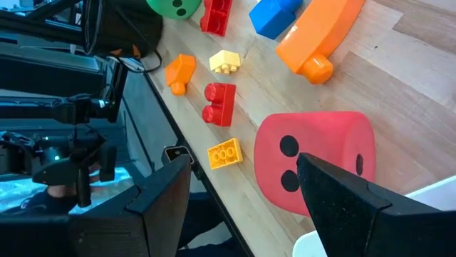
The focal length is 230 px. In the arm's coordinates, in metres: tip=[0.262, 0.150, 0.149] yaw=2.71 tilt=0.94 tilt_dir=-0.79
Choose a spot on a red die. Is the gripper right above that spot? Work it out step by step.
Red die: at (325, 139)
Going straight down, the gripper lands at: (340, 149)
Gap right in the image ≈ -0.008 m
Gap up in the image ≈ 0.006 m
Image right, in the arm's axes = (cos(yaw), sin(yaw)) = (cos(2.71), sin(2.71)) = (-0.908, 0.418)
Image up, in the arm's axes = (-sin(yaw), cos(yaw)) = (-0.418, -0.908)
Move = gap right * image right + gap up * image up = -0.008 * (-0.908, 0.418) + 0.006 * (-0.418, -0.908) = (0.005, -0.009) m
New position = tip + move = (0.262, 0.150) + (0.005, -0.009) = (0.267, 0.141) m
Length of the move = sqrt(0.005^2 + (-0.009)^2) = 0.010 m
Lined up (within 0.02 m)? 0.010 < 0.02, so yes
